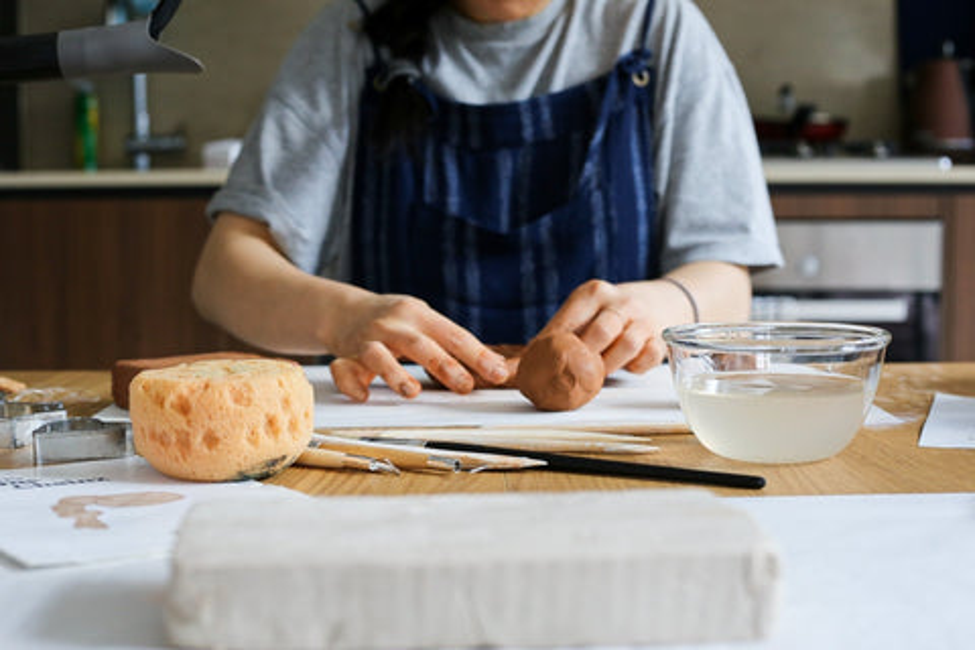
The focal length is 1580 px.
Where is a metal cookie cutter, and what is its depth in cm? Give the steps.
Pixel: (82, 441)
Endpoints: (35, 443), (131, 439)
Apparent size = √((131 - 35)² + (443 - 439)²) = 96 px
Actual size ≈ 4.9 cm
Distance = focal length × actual size / apparent size = 1580 × 4.9 / 96 = 80.6 cm
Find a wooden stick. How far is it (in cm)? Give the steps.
Pixel: (508, 437)
Endpoints: (330, 433), (655, 449)
Apparent size = √((655 - 330)² + (449 - 433)²) = 325 px
Actual size ≈ 17.1 cm
Distance = focal length × actual size / apparent size = 1580 × 17.1 / 325 = 83.1 cm
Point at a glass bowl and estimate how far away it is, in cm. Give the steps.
Pixel: (776, 386)
Endpoints: (675, 386), (876, 386)
Apparent size = 876 - 675 = 201 px
Actual size ≈ 10.4 cm
Distance = focal length × actual size / apparent size = 1580 × 10.4 / 201 = 81.8 cm
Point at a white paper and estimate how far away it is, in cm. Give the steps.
Pixel: (500, 403)
Endpoints: (98, 415), (890, 415)
Apparent size = 890 - 98 = 792 px
Actual size ≈ 49.0 cm
Distance = focal length × actual size / apparent size = 1580 × 49.0 / 792 = 97.8 cm
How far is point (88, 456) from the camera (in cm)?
81.9
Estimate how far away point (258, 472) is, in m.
0.772
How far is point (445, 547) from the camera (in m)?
0.566
